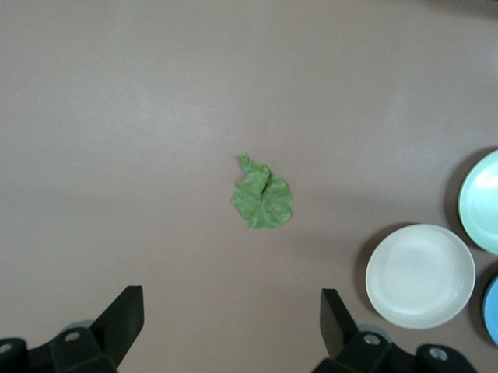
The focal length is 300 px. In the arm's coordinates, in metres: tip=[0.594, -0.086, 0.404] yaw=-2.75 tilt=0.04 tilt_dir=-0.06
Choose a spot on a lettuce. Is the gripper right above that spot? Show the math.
Lettuce: at (262, 202)
Going straight down, the gripper lands at: (254, 207)
Gap right in the image ≈ 0.016 m
Gap up in the image ≈ 0.010 m
Image right, in the arm's axes = (cos(yaw), sin(yaw)) = (cos(-2.75), sin(-2.75)) = (-0.924, -0.382)
Image up, in the arm's axes = (-sin(yaw), cos(yaw)) = (0.382, -0.924)
Move = gap right · image right + gap up · image up = 0.016 · (-0.924, -0.382) + 0.010 · (0.382, -0.924) = (-0.011, -0.015) m
Target = tip + move = (0.594, -0.086) + (-0.011, -0.015) = (0.583, -0.101) m
Distance to move = √((-0.011)² + (-0.015)²) = 0.019 m
Lined up (within 0.02 m)? 0.019 < 0.02, so yes
